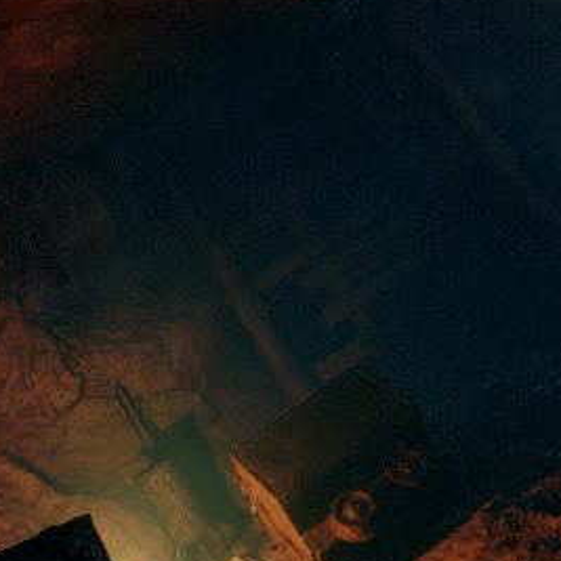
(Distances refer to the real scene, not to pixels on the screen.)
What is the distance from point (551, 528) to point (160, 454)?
496cm

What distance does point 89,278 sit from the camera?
9.34 meters

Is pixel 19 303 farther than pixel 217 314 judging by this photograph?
No

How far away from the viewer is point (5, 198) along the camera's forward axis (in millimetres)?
7667

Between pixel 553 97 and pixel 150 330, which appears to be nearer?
pixel 150 330

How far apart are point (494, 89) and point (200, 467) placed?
6.57m

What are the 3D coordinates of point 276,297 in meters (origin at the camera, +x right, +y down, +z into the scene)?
(-0.13, 0.22, 10.49)

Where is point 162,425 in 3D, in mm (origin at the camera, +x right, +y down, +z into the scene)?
(-1637, 1921, 9253)

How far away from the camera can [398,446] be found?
243 inches

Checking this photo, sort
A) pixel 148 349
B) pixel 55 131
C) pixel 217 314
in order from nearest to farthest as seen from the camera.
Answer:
pixel 55 131 → pixel 148 349 → pixel 217 314

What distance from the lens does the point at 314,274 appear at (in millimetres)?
8910

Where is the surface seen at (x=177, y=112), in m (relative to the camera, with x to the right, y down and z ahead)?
(-1.42, -2.30, 8.89)

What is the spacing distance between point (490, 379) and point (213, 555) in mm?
3866

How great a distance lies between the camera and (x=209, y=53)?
24.5ft

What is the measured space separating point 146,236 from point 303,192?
2.37 metres

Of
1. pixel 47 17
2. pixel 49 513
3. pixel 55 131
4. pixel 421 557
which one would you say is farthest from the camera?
pixel 49 513

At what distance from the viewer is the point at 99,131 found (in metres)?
8.07

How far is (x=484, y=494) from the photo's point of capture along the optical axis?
5995 mm

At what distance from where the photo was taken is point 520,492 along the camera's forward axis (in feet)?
18.7

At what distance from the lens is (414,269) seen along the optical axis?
8.73 m

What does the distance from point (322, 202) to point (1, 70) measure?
243 inches

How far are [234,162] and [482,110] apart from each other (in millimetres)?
3573

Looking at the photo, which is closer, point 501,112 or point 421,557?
point 421,557
